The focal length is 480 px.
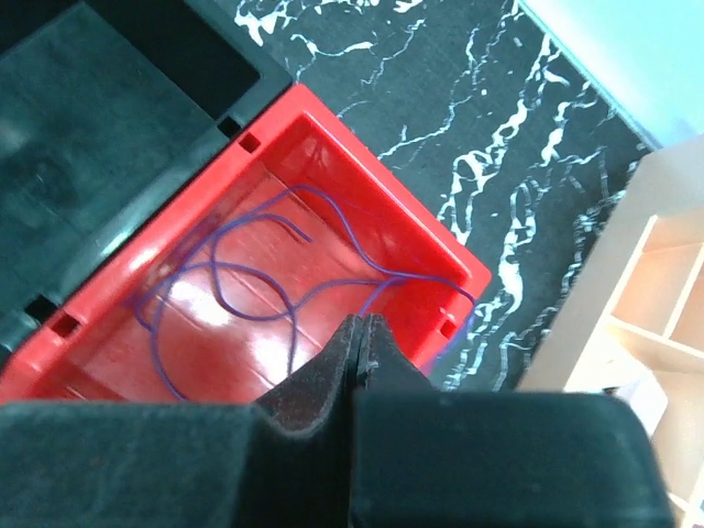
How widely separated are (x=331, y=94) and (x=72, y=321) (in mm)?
190

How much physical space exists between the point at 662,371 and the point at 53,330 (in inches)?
12.61

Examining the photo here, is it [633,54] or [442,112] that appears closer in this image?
[442,112]

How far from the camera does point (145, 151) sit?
248mm

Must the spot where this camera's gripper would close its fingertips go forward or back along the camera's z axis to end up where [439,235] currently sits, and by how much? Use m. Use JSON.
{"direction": "forward", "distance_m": 0.062}

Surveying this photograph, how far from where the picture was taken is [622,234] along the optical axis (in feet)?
1.047

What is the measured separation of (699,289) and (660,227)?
0.049 metres

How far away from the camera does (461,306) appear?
210mm

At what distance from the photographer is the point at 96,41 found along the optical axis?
9.68 inches

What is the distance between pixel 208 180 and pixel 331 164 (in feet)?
0.185

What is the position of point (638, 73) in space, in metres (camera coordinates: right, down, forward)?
(0.219, -0.146, 0.348)

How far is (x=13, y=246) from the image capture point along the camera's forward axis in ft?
0.741

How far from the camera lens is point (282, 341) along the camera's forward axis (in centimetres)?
25.6

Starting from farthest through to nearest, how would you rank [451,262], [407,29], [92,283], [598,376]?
[407,29] > [598,376] > [451,262] > [92,283]

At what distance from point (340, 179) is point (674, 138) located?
0.307 meters

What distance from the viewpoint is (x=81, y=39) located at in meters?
0.244

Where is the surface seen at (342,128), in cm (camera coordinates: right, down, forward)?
(-0.4, -5.6, 19.9)

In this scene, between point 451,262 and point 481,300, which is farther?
point 481,300

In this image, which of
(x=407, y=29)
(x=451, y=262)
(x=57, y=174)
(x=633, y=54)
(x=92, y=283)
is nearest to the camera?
(x=92, y=283)

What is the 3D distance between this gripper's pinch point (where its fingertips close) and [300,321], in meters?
0.116

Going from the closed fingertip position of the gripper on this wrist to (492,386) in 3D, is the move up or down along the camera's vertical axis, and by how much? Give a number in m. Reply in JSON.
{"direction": "down", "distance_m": 0.059}

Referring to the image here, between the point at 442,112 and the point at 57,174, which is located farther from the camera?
the point at 442,112

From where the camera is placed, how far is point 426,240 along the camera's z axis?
0.212 m

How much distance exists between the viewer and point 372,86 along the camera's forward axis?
296 millimetres

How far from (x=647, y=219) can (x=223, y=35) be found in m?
0.282

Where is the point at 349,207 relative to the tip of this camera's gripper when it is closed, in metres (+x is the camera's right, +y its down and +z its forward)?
(-0.004, -0.047, 0.085)

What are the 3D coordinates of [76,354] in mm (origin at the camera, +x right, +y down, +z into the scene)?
(-105, 35, 189)
